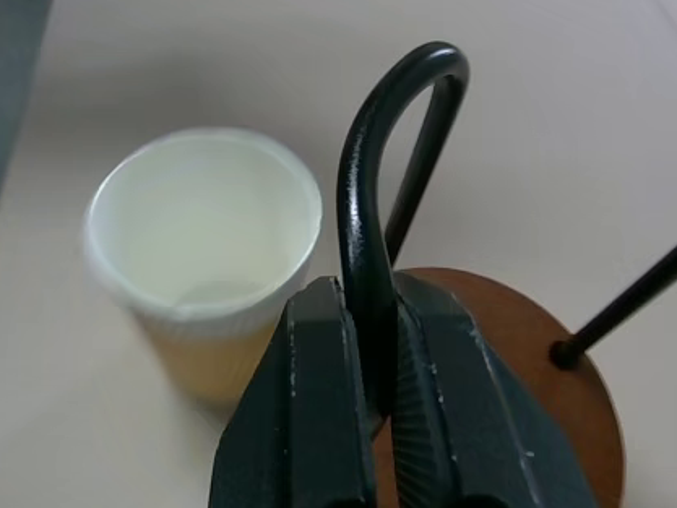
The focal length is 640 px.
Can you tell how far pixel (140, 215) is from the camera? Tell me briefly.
Roughly 8.2 inches from the viewpoint.
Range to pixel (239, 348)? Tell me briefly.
It's 7.8 inches away.
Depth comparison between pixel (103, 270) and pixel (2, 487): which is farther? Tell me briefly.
That's pixel (2, 487).
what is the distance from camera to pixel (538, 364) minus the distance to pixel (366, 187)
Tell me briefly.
About 3.8 inches further away.
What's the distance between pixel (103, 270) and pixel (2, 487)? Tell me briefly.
Around 4.1 inches, point to point.
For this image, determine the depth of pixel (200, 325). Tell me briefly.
That's 7.1 inches.
